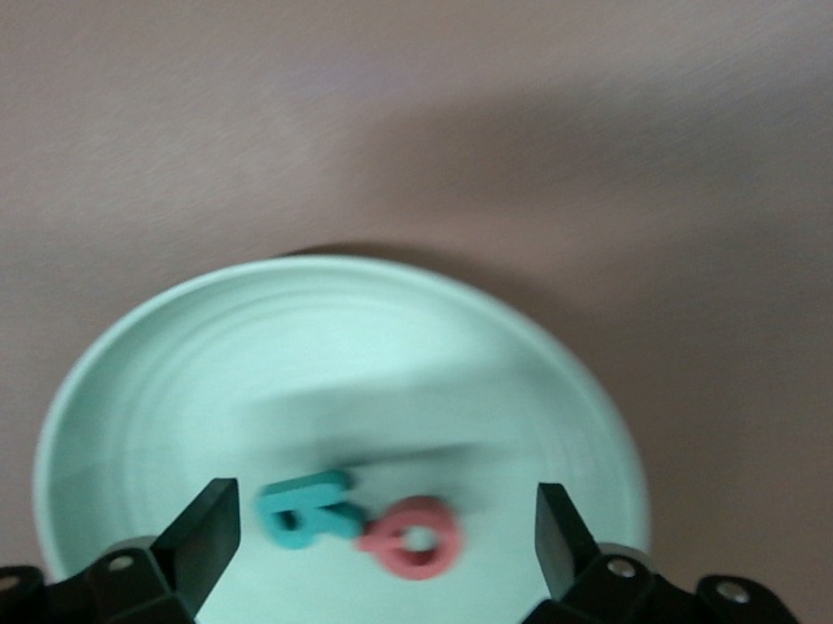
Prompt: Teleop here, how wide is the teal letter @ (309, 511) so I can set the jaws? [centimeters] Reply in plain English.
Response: A gripper closing on the teal letter @ (309, 511) needs an opening of about 2.3 centimeters.

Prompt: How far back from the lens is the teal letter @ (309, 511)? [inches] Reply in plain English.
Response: The teal letter @ (309, 511) appears at a camera distance of 7.2 inches.

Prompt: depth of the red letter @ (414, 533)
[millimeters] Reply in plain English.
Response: The red letter @ (414, 533) has a depth from the camera of 192 millimeters.

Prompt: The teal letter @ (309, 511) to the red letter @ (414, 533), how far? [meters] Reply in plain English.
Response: The real-world distance between the teal letter @ (309, 511) and the red letter @ (414, 533) is approximately 0.041 meters.

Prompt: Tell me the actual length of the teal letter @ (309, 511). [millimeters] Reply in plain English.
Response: The object referred to as the teal letter @ (309, 511) is roughly 32 millimeters long.

